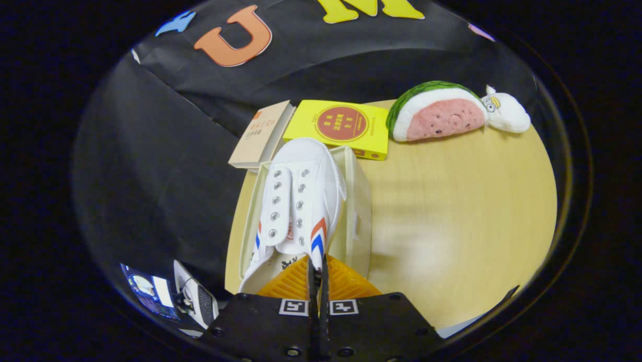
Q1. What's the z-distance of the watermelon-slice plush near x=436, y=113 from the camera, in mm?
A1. Around 276 millimetres.

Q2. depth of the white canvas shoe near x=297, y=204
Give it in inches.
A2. It's about 6.1 inches away.

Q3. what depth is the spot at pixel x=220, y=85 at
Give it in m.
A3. It's roughly 0.518 metres from the lens.

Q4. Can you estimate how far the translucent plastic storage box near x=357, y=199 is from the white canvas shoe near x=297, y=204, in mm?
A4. Straight line: 111 millimetres.

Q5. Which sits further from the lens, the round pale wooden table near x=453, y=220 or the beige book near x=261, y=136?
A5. I think the beige book.

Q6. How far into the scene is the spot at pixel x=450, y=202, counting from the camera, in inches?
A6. It's 10.7 inches away.

